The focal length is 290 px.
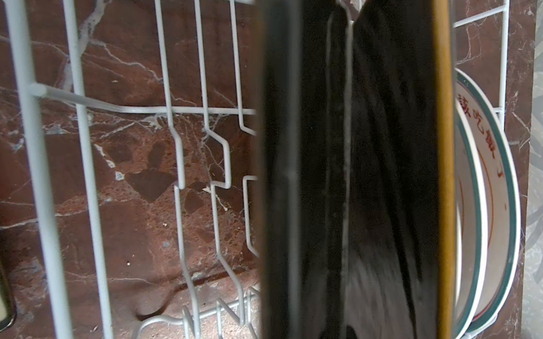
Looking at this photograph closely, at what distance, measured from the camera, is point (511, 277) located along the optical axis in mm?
133

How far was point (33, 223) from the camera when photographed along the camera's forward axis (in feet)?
0.702

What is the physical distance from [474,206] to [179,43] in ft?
0.754

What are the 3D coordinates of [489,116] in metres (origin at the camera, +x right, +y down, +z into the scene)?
(0.122, -0.028, 0.142)

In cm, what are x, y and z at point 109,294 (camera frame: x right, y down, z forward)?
(-11.6, 8.6, 23.1)

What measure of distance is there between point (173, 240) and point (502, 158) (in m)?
0.236

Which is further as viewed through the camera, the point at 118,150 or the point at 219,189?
the point at 219,189

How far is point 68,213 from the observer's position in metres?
0.220

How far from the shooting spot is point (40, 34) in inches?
8.29

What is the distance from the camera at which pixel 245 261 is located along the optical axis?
0.885 feet

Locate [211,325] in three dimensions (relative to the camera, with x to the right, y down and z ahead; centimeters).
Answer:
(-5.0, 12.9, 26.1)

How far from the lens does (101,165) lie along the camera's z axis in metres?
0.226

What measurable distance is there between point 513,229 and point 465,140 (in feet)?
0.174

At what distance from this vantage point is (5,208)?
20.9 centimetres

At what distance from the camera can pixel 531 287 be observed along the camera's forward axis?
550mm

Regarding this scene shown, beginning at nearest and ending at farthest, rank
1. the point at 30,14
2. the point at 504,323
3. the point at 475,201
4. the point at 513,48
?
the point at 475,201 → the point at 30,14 → the point at 513,48 → the point at 504,323

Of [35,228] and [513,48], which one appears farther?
[513,48]

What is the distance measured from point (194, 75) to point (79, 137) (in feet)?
0.290

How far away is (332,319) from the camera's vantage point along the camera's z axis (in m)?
0.084

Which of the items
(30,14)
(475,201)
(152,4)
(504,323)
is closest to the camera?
(475,201)

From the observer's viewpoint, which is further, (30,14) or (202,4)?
(202,4)

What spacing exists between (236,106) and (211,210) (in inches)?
3.41

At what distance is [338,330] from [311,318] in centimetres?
2.7
